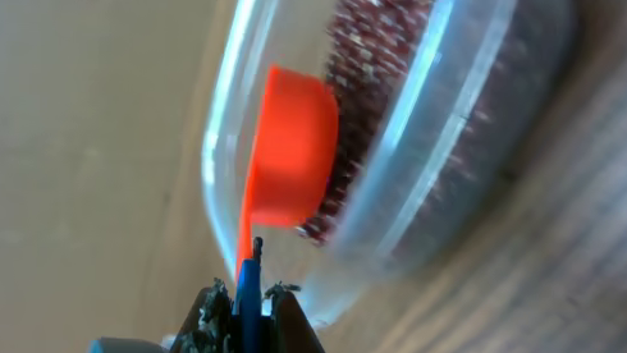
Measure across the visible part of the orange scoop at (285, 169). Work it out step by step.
True span ≈ 3.0 cm
Opposite edges: (250, 162), (328, 178)
Span in the image = √((328 - 250)² + (178 - 162)²) = 80 px
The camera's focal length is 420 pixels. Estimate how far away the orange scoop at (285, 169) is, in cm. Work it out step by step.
Depth = focal length · true span / span in the image = 420 · 3.0 / 80 = 15.8 cm
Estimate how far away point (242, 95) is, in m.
0.200
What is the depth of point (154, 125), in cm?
51.6
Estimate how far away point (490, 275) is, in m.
0.152
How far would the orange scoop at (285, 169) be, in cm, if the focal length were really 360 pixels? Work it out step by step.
Depth = focal length · true span / span in the image = 360 · 3.0 / 80 = 13.5 cm
